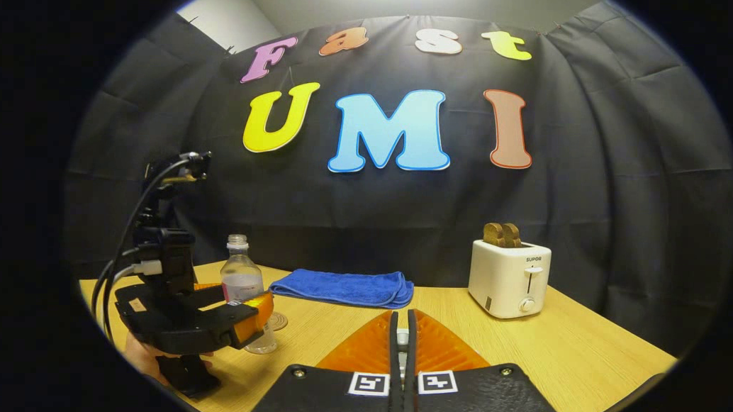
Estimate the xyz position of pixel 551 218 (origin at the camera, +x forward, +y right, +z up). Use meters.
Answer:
(0.496, 0.534, -0.035)

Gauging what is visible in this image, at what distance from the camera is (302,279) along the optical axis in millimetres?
542

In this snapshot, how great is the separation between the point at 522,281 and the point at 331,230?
1.620ft

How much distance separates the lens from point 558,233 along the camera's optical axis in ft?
1.582

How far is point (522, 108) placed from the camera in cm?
53.0

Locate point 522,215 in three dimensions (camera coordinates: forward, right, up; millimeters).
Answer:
(519, 427, -28)

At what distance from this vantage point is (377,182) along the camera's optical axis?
1.973 feet

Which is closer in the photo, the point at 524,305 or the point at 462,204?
the point at 524,305

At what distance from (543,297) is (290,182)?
2.383 ft

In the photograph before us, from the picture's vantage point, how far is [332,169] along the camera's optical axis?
0.629 metres

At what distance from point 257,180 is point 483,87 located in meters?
0.805

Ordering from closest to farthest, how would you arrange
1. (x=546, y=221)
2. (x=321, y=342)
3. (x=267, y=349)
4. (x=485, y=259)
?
(x=267, y=349) < (x=321, y=342) < (x=485, y=259) < (x=546, y=221)

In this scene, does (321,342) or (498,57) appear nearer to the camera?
(321,342)

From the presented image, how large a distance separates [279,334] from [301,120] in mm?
661

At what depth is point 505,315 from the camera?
31.6 centimetres

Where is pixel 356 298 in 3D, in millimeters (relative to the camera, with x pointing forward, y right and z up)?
(467, -27, -231)

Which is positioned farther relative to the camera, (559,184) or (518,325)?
(559,184)

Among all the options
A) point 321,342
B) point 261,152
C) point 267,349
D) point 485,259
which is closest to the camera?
point 267,349

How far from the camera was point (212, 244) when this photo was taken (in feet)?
2.443

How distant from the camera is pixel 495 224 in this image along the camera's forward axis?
423mm

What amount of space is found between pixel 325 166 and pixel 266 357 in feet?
1.793

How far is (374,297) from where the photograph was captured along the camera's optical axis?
1.503ft

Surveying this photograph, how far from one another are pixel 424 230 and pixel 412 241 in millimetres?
47
